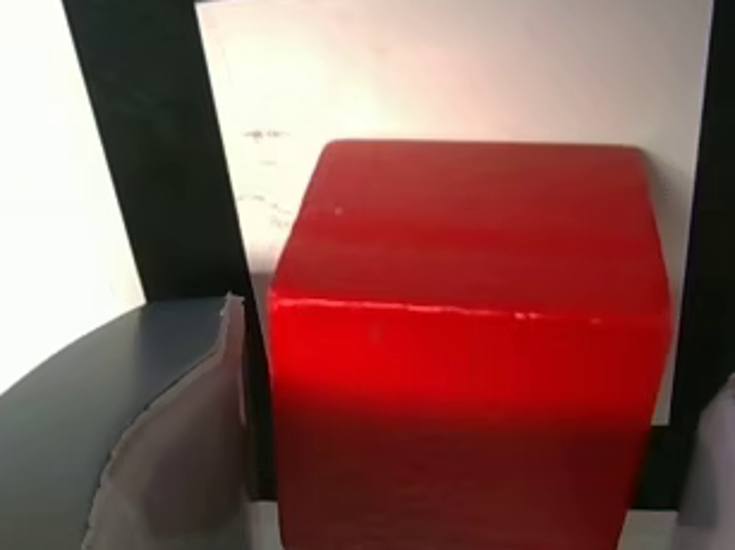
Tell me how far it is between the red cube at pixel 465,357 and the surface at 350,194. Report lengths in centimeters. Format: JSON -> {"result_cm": 3}
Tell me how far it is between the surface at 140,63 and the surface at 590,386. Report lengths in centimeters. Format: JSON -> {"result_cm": 7}
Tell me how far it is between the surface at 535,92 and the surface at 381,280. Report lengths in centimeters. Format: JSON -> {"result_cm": 4}
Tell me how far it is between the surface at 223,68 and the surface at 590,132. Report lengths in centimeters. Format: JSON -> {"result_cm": 5}
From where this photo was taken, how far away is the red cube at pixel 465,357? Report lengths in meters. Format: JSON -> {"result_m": 0.10}
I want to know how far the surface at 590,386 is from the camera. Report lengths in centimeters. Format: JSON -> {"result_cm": 10}
